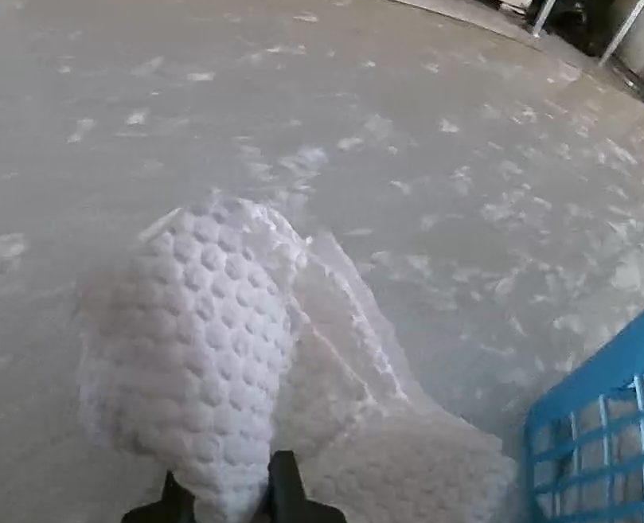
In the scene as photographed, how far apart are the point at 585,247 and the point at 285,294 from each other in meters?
0.164

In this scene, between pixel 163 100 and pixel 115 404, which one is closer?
pixel 115 404

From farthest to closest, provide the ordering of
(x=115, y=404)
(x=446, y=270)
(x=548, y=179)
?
1. (x=548, y=179)
2. (x=446, y=270)
3. (x=115, y=404)

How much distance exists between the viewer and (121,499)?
4.19 inches

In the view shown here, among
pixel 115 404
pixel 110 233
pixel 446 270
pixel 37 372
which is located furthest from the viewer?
pixel 446 270

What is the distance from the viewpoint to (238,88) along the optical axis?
0.202 meters

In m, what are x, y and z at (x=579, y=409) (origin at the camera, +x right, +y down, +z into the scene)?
(0.078, 0.039, 0.125)

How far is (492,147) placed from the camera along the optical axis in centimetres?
22.0

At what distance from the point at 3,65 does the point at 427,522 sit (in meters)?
0.253

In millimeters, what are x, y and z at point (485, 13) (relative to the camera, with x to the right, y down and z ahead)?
(527, -770, 1308)

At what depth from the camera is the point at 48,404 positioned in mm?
115

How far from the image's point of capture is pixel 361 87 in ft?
0.724

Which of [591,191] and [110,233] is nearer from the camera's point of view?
[110,233]

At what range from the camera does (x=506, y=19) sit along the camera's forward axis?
1.334m

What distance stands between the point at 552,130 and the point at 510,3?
141.1 centimetres

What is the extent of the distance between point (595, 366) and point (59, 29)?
10.81 inches

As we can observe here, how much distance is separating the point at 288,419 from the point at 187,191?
0.095 m

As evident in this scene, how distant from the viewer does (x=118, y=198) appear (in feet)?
0.516

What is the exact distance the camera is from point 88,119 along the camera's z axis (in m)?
0.176

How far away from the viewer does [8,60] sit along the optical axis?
19.1 cm

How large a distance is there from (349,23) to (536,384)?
0.685 ft

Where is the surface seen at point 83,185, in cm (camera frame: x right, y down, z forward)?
(-8.3, -3.0, 15.8)

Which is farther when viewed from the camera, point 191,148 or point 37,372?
point 191,148
